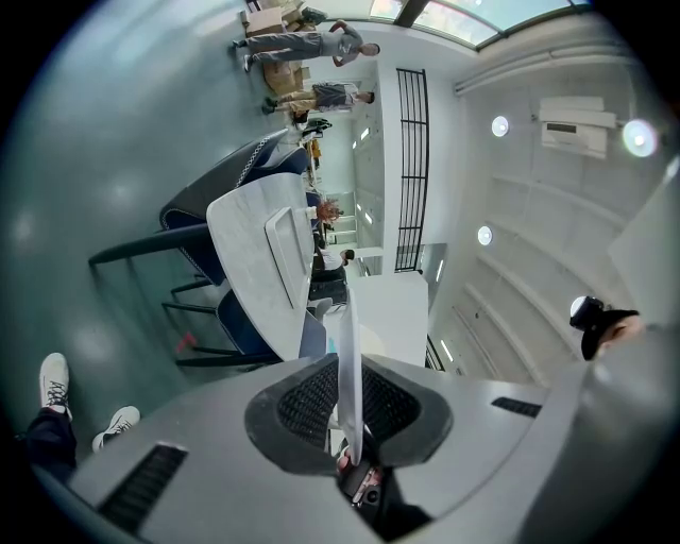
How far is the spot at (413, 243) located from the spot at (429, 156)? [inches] 101.7 in.
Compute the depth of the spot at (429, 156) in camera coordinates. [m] 3.378 m.
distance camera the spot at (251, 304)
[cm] 34.4 cm.
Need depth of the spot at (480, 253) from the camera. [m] 3.960 m.
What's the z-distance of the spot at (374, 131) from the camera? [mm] 3582 mm.
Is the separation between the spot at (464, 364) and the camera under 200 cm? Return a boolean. False
